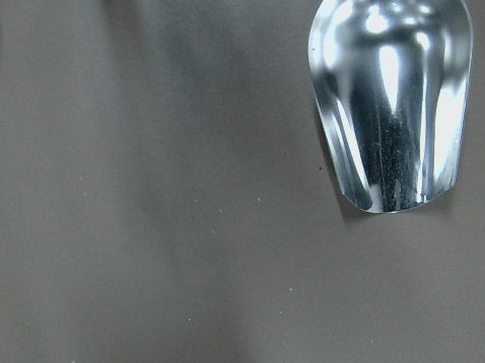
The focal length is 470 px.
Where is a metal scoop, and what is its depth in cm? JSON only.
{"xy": [391, 41], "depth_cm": 27.9}
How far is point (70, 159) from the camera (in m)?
0.327
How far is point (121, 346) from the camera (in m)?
0.316
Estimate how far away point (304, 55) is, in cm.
31.9
